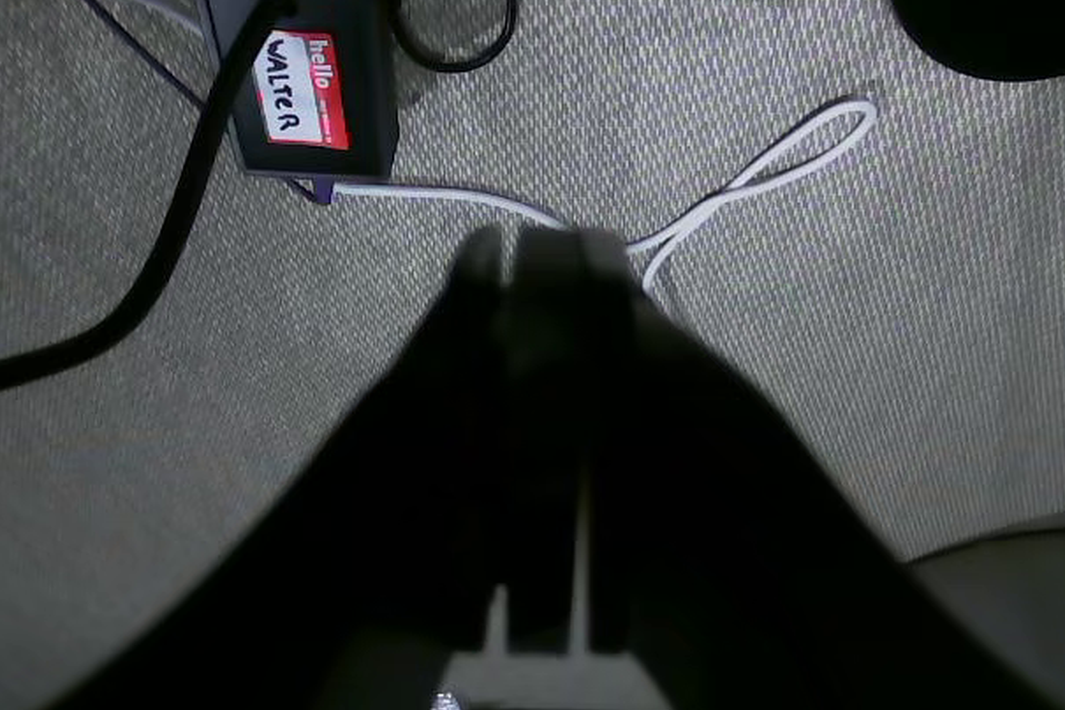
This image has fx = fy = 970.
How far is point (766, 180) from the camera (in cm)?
71.9
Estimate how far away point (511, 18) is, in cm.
62.3
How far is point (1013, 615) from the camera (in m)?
1.063
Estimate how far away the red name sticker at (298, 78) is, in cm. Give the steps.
Physical span ≈ 6.5 cm
Edges: (291, 30), (309, 145)
Apparent span = √((309 − 291)² + (145 − 30)²) = 116 px
Distance from the camera = focal length × physical span ÷ apparent span = 970 × 6.5 ÷ 116 = 54.4 cm
